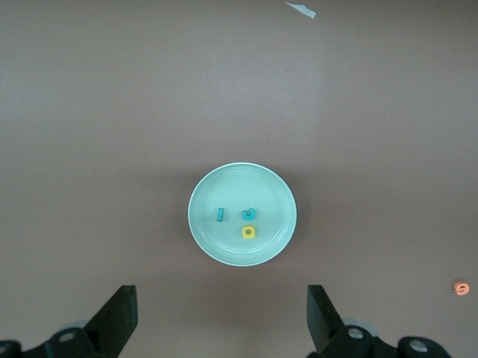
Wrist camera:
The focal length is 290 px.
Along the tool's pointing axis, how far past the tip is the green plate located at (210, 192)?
37.7 centimeters

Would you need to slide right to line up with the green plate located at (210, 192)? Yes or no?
No

